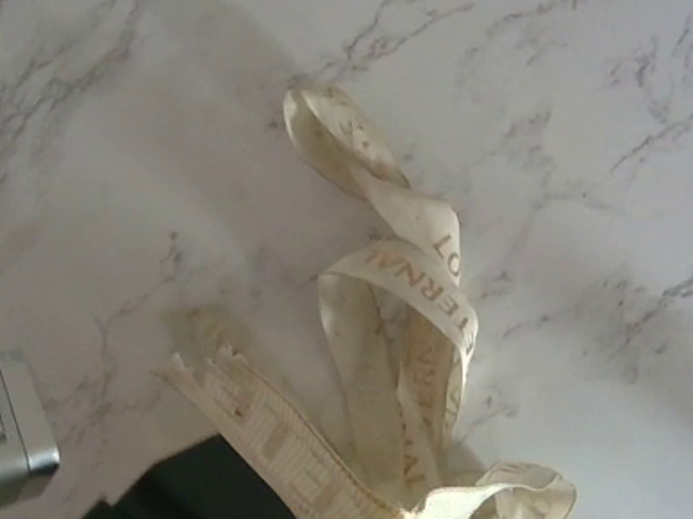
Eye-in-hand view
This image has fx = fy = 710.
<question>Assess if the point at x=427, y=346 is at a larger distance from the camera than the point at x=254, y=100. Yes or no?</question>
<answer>no</answer>
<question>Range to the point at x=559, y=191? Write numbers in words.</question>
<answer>twenty-eight centimetres</answer>
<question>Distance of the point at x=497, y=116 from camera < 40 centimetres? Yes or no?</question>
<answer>yes</answer>
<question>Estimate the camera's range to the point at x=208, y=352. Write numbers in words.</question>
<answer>thirty-one centimetres</answer>
